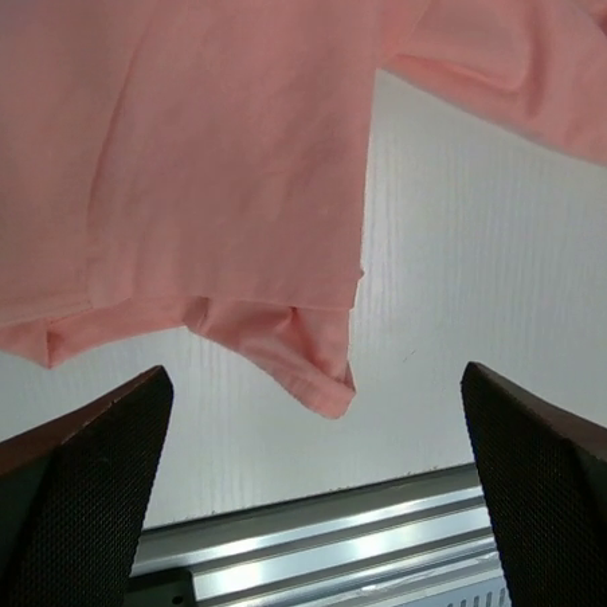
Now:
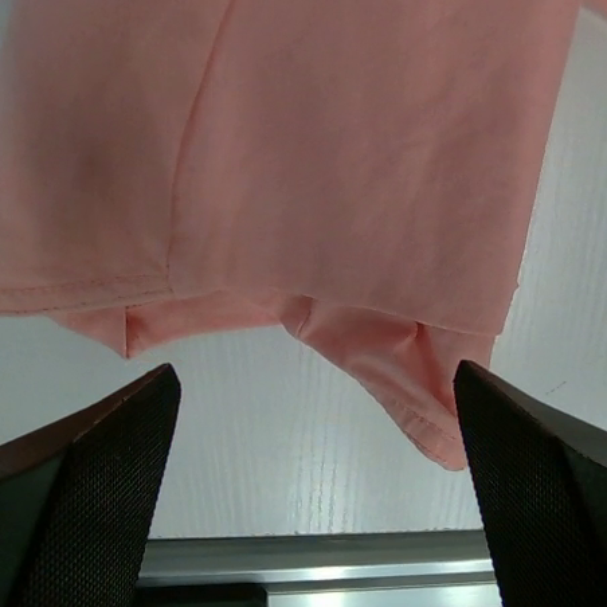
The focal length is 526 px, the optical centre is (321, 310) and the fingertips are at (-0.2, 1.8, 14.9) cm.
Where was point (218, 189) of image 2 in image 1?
[125, 217]
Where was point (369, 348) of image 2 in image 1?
[257, 332]
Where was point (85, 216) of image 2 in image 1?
[15, 244]
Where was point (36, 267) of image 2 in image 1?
out of view
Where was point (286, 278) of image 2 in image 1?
[185, 284]
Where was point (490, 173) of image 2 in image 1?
[330, 189]
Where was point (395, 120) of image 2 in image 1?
[258, 155]
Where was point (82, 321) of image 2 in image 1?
[6, 337]
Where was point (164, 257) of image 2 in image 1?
[83, 274]
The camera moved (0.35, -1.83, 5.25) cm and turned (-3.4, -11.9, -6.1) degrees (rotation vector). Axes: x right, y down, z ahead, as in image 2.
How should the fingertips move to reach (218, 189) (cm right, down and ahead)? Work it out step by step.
In image 1: (125, 217)
Lens distortion: small
With the camera's turn undone = (125, 217) rotated by (3.4, 11.9, 6.1) degrees = (252, 176)
Shift in x = 252 - 218 = 34 px
Pixels from centre = 252 - 321 = -69 px
Depth = (focal length * move right - pixels from centre * move ahead) / shift = (526 * 0.35 - (-69) * 5.25) / 34 = (184.1 - (-362.25)) / 34 = 546.35 / 34 = 16.1 cm
Right of the camera = (x - centre x) * depth / focal length = (218 - 321) * 16.1 / 526 = -3.2 cm
Down from the camera = (y - centre y) * depth / focal length = (189 - 310) * 16.1 / 526 = -3.7 cm
Offset = (right, down, depth) - fingertips = (-3.2, -3.7, 16.1) - (-0.2, 1.8, 14.9) = (-3.0, -5.5, 1.2) cm
Between the fingers? no
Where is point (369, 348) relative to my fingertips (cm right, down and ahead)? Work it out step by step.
In image 1: (257, 332)
Lens distortion: small
With the camera's turn undone = (257, 332) rotated by (3.4, 11.9, 6.1) degrees = (366, 300)
Shift in y = 300 - 348 = -48 px
Pixels from centre = 300 - 310 = -10 px
Depth = (focal length * move down - pixels from centre * move ahead) / shift = (526 * (-1.83) - (-10) * 5.25) / (-48) = (-962.58 - (-52.5)) / (-48) = -910.08 / (-48) = 19.0 cm
Right of the camera = (x - centre x) * depth / focal length = (369 - 321) * 19.0 / 526 = 1.7 cm
Down from the camera = (y - centre y) * depth / focal length = (348 - 310) * 19.0 / 526 = 1.4 cm
Offset = (right, down, depth) - fingertips = (1.7, 1.4, 19.0) - (-0.2, 1.8, 14.9) = (1.9, -0.4, 4.1) cm
Between the fingers? no
